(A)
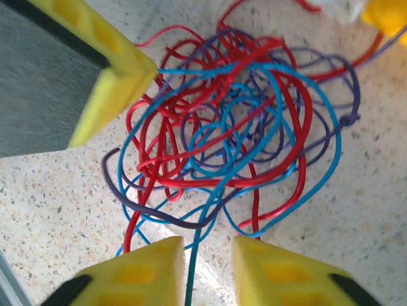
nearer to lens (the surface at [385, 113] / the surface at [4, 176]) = surface at [385, 113]
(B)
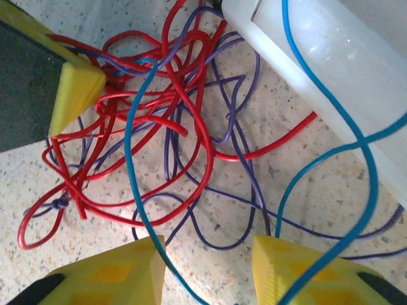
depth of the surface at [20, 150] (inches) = 6.5
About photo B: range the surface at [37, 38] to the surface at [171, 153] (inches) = 2.9
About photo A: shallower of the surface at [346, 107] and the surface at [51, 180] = surface at [346, 107]
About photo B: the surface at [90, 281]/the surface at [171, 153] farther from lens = surface at [171, 153]
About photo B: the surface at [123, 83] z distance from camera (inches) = 5.6
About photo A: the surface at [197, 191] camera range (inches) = 6.0
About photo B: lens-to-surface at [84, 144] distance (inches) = 5.8
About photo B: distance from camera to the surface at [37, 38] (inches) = 3.5
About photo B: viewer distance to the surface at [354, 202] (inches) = 4.2
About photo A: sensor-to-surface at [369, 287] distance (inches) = 4.8
